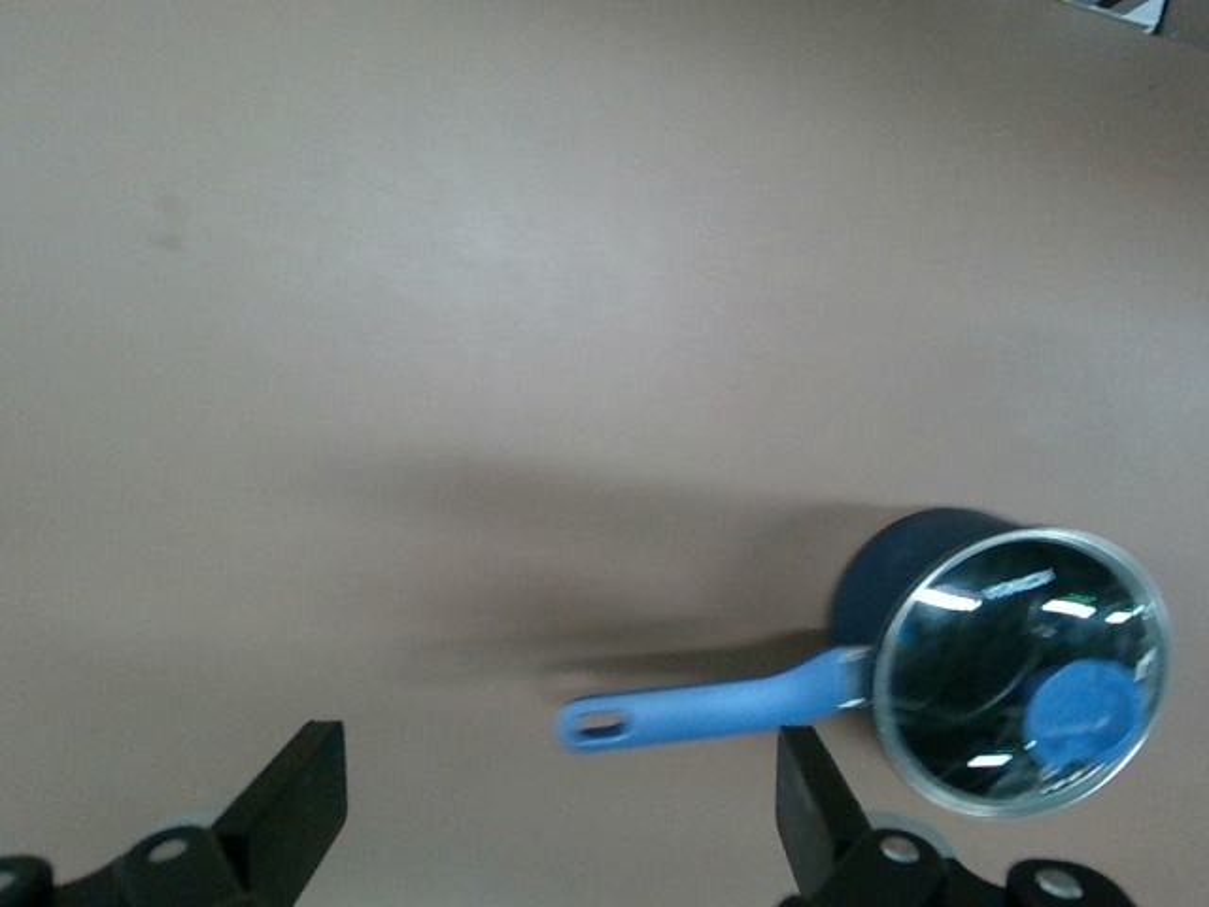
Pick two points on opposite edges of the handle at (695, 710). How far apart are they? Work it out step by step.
Real size ≈ 17.2 cm
Endpoints: (558, 738), (868, 676)
Size in the image = √((868 − 558)² + (738 − 676)²) = 316 px
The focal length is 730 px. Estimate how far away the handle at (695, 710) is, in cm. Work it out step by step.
Distance = focal length × real size / size in the image = 730 × 17.2 / 316 = 39.7 cm
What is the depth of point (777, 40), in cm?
42.5
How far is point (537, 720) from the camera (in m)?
0.475
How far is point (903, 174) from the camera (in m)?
0.443
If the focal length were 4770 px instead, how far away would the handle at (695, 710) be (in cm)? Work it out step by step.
Distance = focal length × real size / size in the image = 4770 × 17.2 / 316 = 259.6 cm
